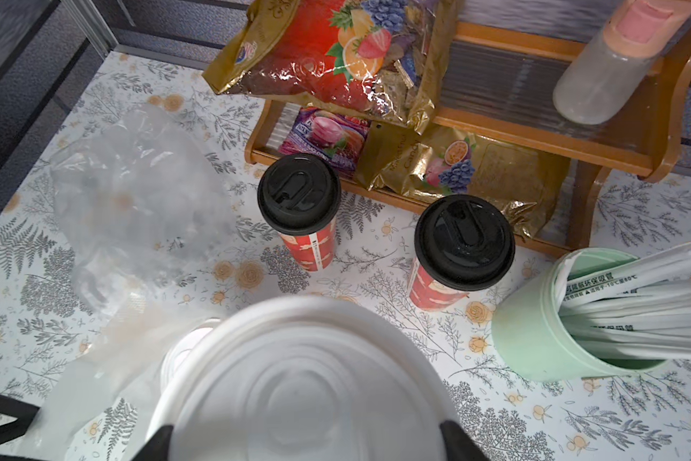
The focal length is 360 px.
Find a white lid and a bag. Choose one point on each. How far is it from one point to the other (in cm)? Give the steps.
White lid: pixel (304, 402), depth ≈ 8.8 cm
Bag: pixel (343, 41), depth ≈ 38.4 cm
Difference across the image ≈ 23.8 cm
Depth difference = 38.4 - 8.8 = 29.6 cm
Distance = sqrt(difference across the image^2 + depth difference^2) = sqrt(23.8^2 + 29.6^2) = 38.0 cm
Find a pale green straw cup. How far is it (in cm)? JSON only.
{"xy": [532, 340], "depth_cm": 37.1}
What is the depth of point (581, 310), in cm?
37.1
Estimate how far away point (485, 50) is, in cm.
43.4
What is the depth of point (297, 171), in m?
0.371
